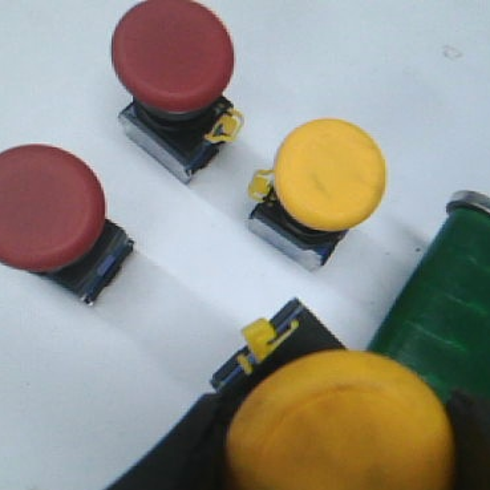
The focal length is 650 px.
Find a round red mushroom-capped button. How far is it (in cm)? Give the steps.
Position in the image: (36, 199)
Endpoints: (35, 145), (35, 271)
Size in the image = 271 - 145 = 126 px
Actual size ≈ 3.8 cm
Depth = focal length · actual size / size in the image = 650 · 3.8 / 126 = 19.6 cm
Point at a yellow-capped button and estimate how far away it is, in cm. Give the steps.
Position in the image: (331, 165)
Endpoints: (330, 118), (330, 230)
Size in the image = 230 - 118 = 112 px
Actual size ≈ 3.8 cm
Depth = focal length · actual size / size in the image = 650 · 3.8 / 112 = 22.1 cm
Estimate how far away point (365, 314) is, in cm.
29.1
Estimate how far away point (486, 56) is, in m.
0.322
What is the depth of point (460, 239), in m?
0.230
